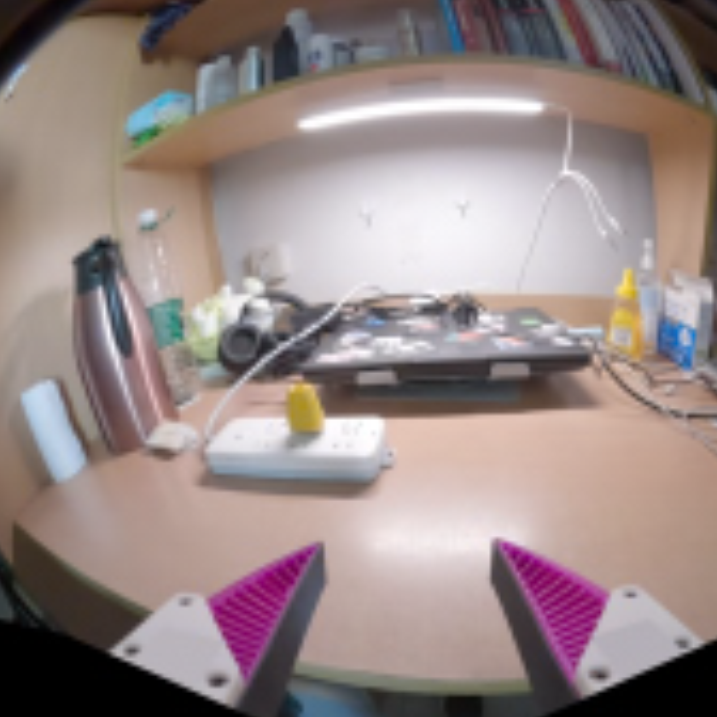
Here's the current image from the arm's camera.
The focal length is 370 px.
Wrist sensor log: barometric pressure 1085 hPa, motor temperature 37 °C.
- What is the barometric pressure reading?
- The barometric pressure reading is 1085 hPa.
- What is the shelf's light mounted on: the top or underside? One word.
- Underside
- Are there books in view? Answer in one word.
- Yes
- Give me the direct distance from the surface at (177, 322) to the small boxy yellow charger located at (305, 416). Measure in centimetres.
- Approx. 34.2 cm.
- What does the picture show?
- A gripper faces a wooden desk with a power strip, a closed laptop covered in stickers, bottles and a lit lamp under a shelf.
